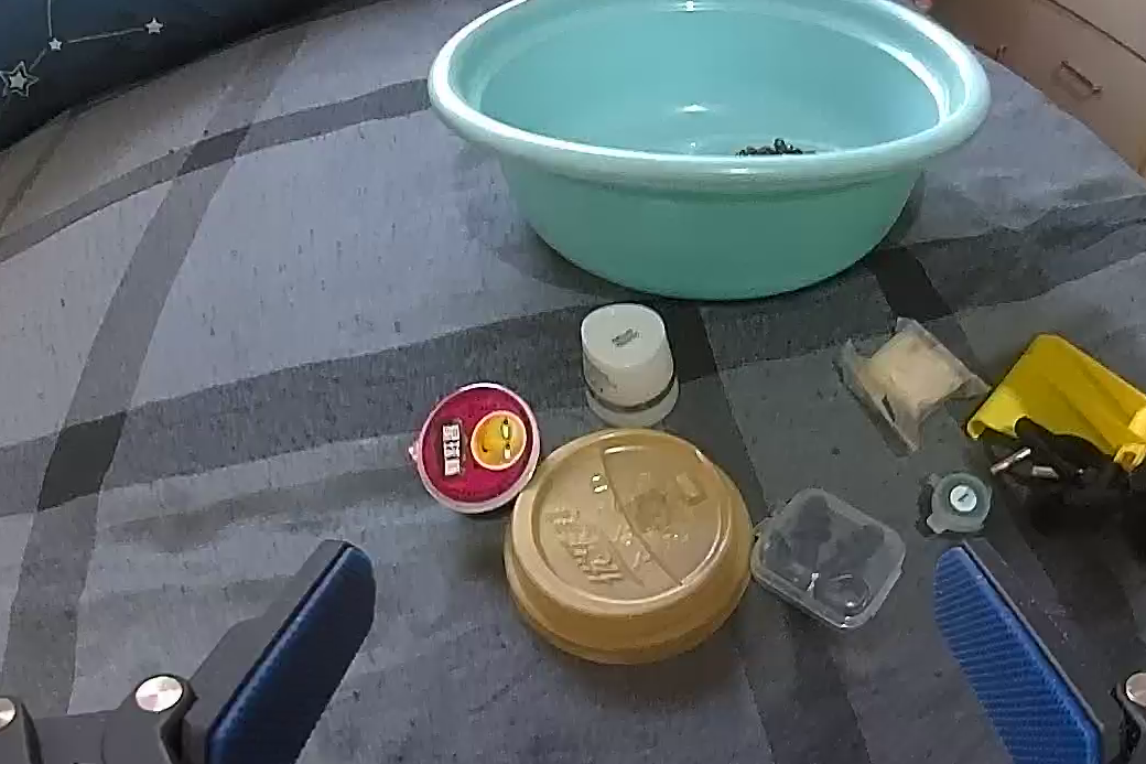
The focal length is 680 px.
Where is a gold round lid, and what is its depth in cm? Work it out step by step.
Pixel: (626, 533)
Opposite edges: (505, 546), (750, 546)
Apparent size = 750 − 505 = 245 px
Actual size ≈ 7.7 cm
Depth = focal length × actual size ÷ apparent size = 680 × 7.7 ÷ 245 = 21.4 cm
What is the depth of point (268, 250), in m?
0.346
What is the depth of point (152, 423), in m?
0.262
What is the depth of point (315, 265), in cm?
33.3
